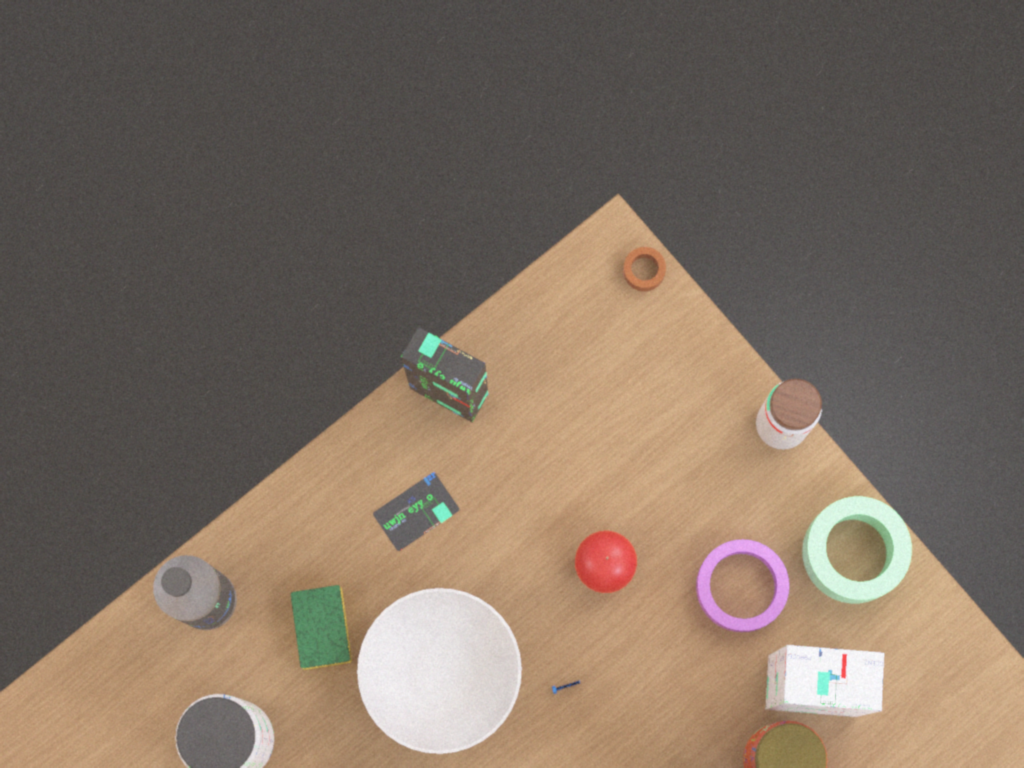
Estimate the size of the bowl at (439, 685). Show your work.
Physical size ≈ 17.9 cm
Edges: (439, 588), (439, 752)
Size in pixels = 752 - 588 = 164 px
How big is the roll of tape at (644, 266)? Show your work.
Physical size ≈ 5.2 cm
Edges: (644, 247), (644, 291)
Size in pixels = 291 - 247 = 44 px
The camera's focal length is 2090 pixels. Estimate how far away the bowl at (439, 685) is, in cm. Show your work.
Depth = focal length * physical size / size in pixels = 2090 * 17.9 / 164 = 228.1 cm
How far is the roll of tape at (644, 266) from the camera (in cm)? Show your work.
Depth = focal length * physical size / size in pixels = 2090 * 5.2 / 44 = 247.0 cm
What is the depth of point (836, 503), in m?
2.33
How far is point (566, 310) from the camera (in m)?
2.43
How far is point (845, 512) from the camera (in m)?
2.33
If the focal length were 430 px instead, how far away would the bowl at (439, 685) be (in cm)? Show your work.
Depth = focal length * physical size / size in pixels = 430 * 17.9 / 164 = 46.9 cm
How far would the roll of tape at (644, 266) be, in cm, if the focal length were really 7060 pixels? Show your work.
Depth = focal length * physical size / size in pixels = 7060 * 5.2 / 44 = 834.4 cm
